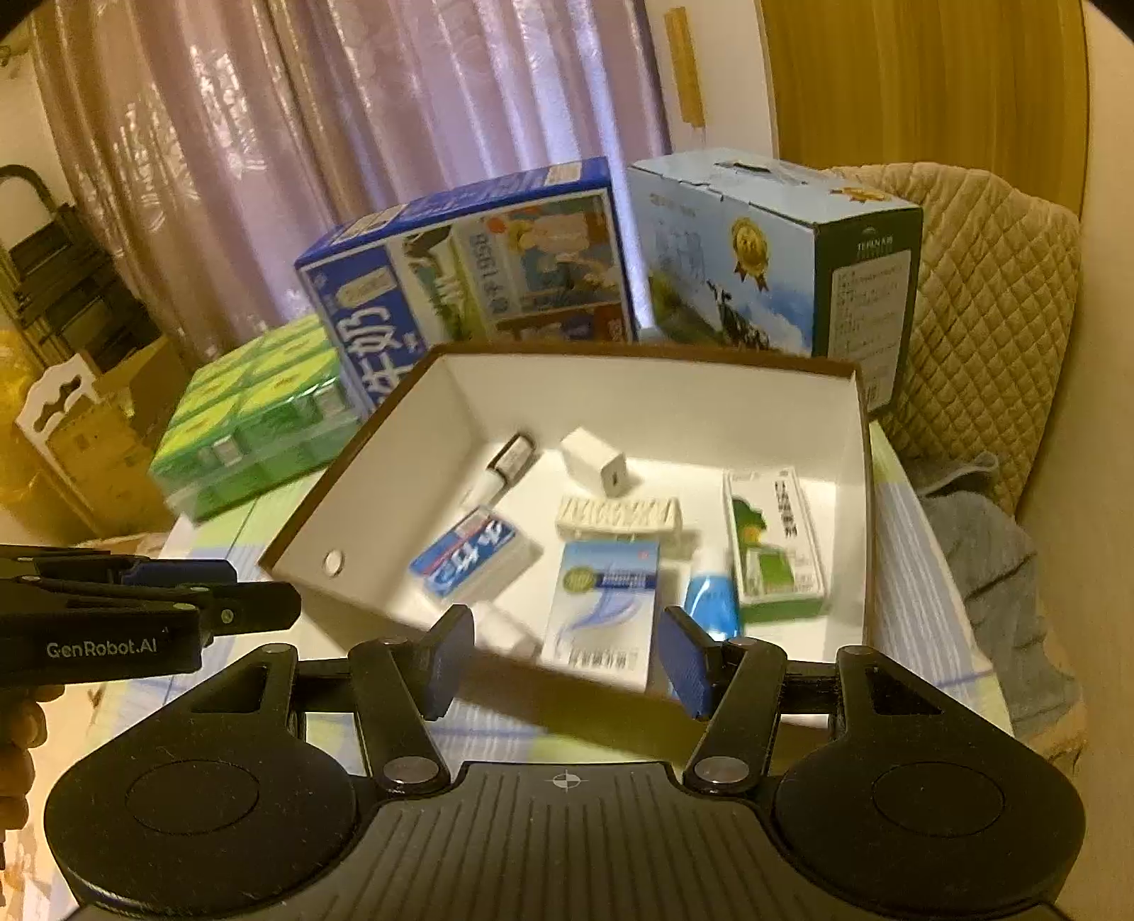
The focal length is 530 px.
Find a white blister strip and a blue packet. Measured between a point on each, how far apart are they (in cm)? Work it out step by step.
White blister strip: at (617, 514), depth ≈ 36.2 cm
Blue packet: at (472, 560), depth ≈ 37.5 cm
Offset across the image ≈ 10.8 cm
Depth offset = 37.5 - 36.2 = 1.3 cm
Total distance = √(offset across the image² + depth offset²) = √(10.8² + 1.3²) = 10.9 cm
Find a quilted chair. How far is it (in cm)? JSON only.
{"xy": [993, 298], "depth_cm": 45.6}
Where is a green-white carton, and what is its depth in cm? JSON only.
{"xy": [777, 543], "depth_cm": 33.0}
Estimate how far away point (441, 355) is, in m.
0.442
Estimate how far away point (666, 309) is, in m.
0.557
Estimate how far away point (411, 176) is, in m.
1.159
